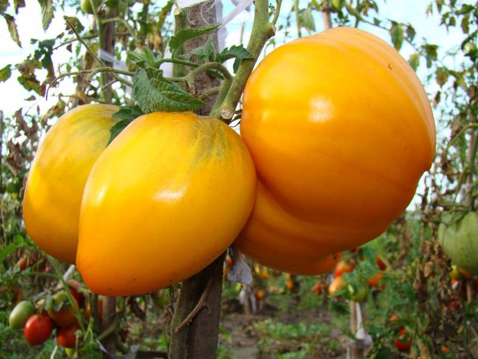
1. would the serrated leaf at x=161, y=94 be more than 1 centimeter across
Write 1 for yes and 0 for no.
1
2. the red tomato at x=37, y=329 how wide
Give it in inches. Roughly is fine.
I'd say 2 inches.
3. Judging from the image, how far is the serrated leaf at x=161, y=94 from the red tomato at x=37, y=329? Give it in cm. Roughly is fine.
Looks like 69 centimeters.
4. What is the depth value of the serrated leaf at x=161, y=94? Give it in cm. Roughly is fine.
Its depth is about 50 centimeters.
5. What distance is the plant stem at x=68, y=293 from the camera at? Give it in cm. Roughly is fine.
Somewhere near 99 centimeters.
